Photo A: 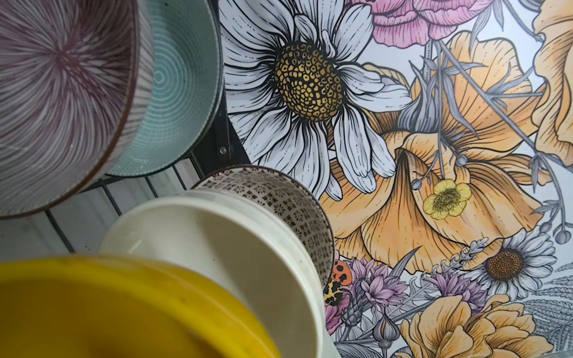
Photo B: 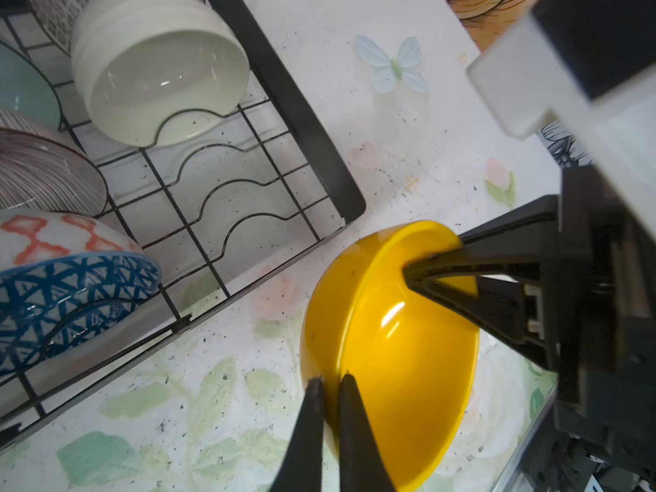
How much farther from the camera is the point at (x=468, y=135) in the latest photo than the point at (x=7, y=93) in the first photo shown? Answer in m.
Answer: 0.235 m.
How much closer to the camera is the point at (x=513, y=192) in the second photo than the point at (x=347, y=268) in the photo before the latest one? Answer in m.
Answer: 0.112 m.
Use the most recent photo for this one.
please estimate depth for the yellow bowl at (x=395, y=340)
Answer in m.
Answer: 0.169 m.
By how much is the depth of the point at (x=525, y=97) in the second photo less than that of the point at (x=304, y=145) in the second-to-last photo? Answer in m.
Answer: 0.363 m.
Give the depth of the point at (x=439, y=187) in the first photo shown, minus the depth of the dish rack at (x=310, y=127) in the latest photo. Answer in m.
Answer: 0.195 m.
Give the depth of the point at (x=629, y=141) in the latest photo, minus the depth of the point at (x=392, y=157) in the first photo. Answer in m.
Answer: -0.359 m.
